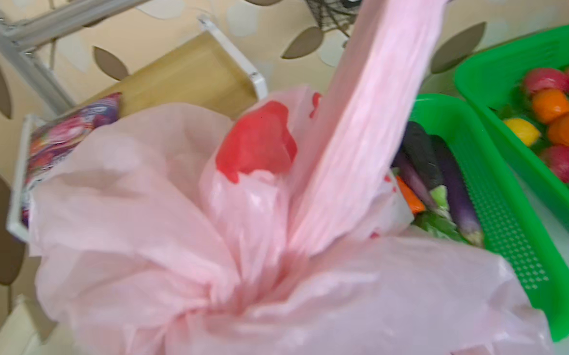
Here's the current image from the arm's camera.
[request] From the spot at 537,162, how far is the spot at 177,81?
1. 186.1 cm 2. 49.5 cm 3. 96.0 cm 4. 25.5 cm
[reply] 2
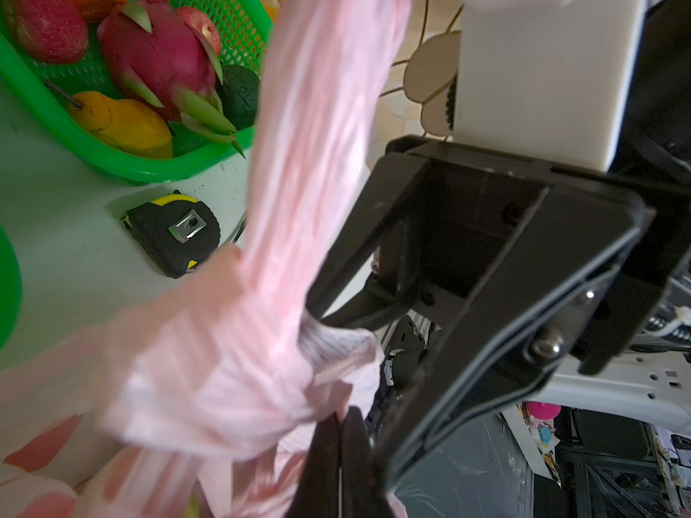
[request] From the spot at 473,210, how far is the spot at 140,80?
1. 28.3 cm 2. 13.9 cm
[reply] 1
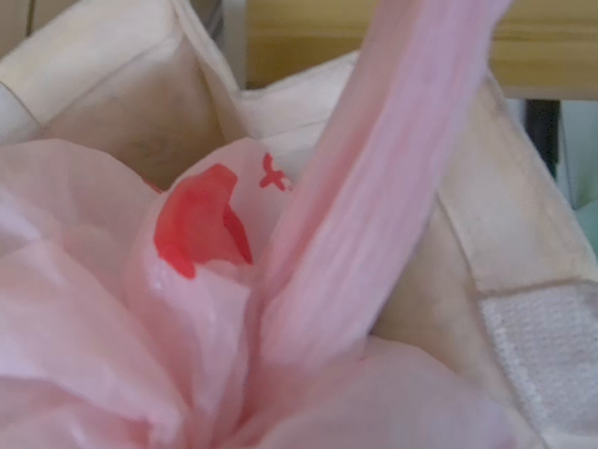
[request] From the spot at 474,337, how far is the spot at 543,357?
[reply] 1.4 cm.
